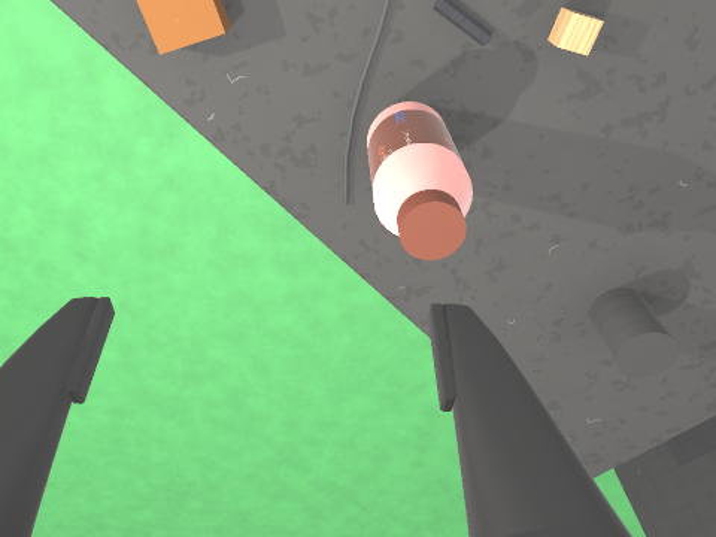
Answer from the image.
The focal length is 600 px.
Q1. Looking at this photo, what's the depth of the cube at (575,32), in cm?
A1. Approximately 32.5 cm.

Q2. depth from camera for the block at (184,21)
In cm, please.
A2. Approximately 31.2 cm.

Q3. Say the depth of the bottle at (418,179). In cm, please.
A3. Approximately 28.3 cm.

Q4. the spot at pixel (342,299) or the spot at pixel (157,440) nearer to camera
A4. The spot at pixel (342,299).

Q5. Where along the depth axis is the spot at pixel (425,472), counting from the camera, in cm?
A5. Approximately 173.0 cm.

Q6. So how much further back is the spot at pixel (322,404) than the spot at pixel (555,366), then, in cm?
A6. Approximately 111.0 cm.

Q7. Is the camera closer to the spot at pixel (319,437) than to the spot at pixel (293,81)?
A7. No.

